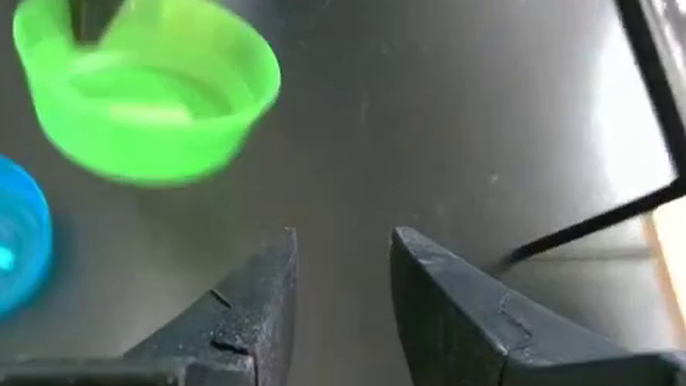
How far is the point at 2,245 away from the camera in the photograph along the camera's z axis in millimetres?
349

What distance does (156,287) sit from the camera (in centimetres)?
36.7

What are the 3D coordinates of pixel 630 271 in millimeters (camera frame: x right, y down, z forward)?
(252, 69, 465)

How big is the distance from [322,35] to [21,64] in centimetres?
26.7

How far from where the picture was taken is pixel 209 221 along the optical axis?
39.3 centimetres

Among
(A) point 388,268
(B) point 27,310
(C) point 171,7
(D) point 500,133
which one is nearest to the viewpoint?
(C) point 171,7

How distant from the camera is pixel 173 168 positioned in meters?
0.21

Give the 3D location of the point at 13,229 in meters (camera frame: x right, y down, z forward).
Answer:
(-0.241, 0.027, 0.355)

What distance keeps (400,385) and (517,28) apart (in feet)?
1.24

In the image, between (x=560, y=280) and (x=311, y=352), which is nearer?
(x=311, y=352)

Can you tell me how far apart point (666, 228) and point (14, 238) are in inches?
16.82

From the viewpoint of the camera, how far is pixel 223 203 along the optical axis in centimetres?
40.0

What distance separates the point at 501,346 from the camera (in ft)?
0.21

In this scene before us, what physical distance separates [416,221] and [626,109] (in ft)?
0.89

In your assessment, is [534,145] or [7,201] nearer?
[7,201]

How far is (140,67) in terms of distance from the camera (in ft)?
0.88

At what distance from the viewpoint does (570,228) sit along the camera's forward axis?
0.38m

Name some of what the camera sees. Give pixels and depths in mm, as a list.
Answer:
- green bowl (148, 77): 267 mm
